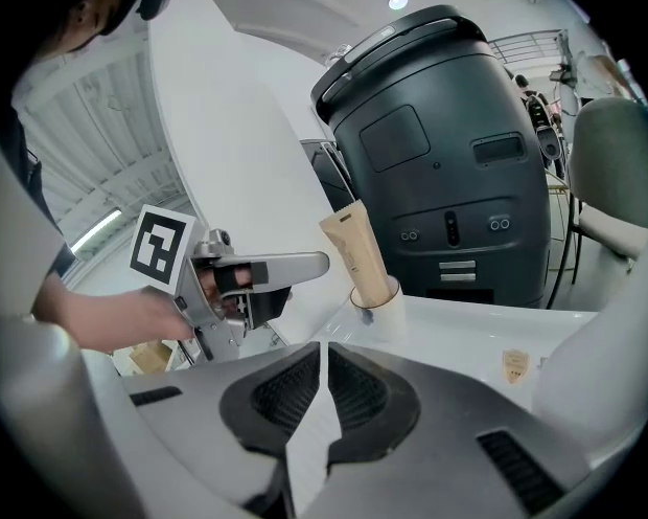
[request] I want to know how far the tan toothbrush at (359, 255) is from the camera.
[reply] 16.4 cm
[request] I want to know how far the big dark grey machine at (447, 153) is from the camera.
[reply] 25.4 cm
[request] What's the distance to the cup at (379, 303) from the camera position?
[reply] 20.5 cm
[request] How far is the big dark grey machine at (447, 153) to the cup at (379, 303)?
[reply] 35.2 cm
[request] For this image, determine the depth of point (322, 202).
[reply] 33.9 cm
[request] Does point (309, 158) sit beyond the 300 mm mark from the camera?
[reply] yes
